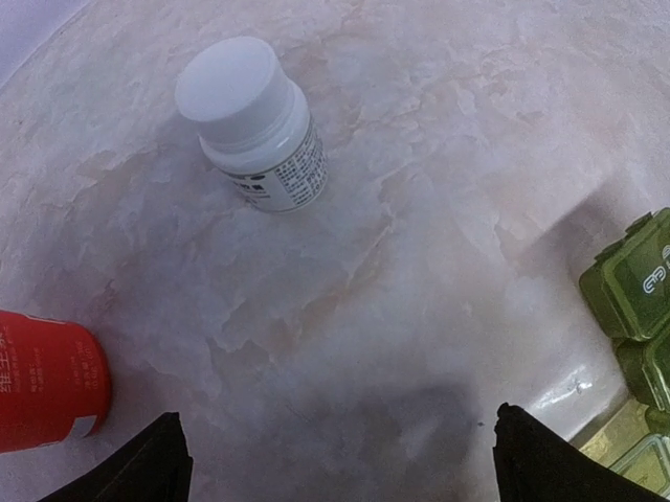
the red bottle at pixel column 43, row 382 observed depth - 9.1 centimetres
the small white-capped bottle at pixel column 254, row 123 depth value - 8.5 centimetres
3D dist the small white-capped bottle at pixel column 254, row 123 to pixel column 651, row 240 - 11.9 centimetres
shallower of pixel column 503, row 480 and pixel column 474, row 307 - pixel column 503, row 480
